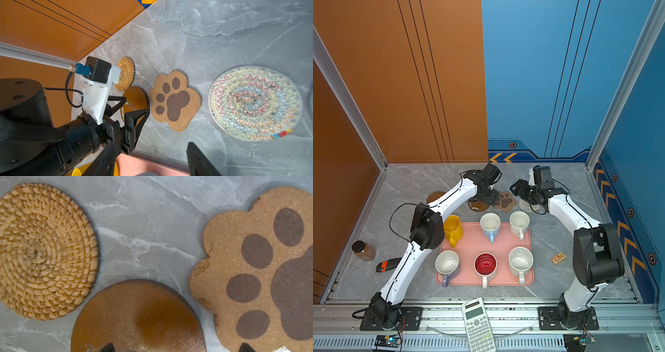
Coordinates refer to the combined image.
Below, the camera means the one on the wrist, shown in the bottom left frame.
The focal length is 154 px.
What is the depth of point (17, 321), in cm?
14.1
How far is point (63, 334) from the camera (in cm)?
13.8
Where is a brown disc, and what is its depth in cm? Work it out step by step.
Location: (139, 320)
Edges: (70, 341), (205, 341)
Apparent size = 205 - 70 = 135 px
Physical size ≈ 10.8 cm
Depth = focal length · physical size / apparent size = 154 · 10.8 / 135 = 12.3 cm
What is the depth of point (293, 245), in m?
0.108
